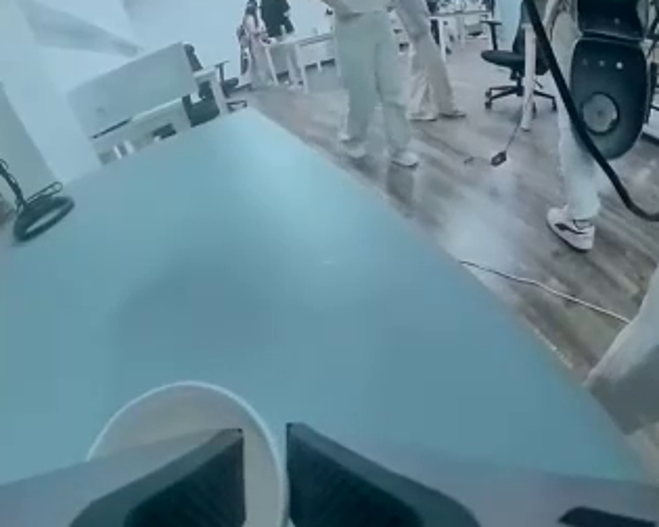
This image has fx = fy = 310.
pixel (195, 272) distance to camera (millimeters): 289
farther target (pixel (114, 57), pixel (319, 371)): pixel (114, 57)
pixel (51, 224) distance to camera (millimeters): 463
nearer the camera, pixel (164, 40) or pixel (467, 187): pixel (467, 187)
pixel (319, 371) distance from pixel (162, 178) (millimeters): 501
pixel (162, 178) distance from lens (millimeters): 522
